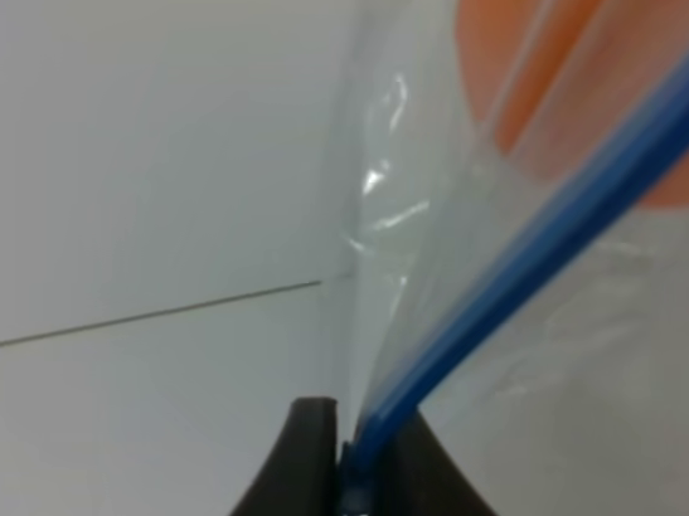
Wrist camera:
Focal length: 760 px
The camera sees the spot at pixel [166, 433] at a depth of 363 mm.
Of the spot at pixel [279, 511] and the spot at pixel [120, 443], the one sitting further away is the spot at pixel [120, 443].
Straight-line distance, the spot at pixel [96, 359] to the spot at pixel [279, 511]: 333 mm.
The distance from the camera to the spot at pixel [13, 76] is 307 mm.
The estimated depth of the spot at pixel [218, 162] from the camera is 356 mm.
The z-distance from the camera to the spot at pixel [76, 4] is 296 mm.
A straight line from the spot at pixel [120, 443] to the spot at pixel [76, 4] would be 199 mm long.
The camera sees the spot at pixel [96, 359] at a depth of 397 mm.
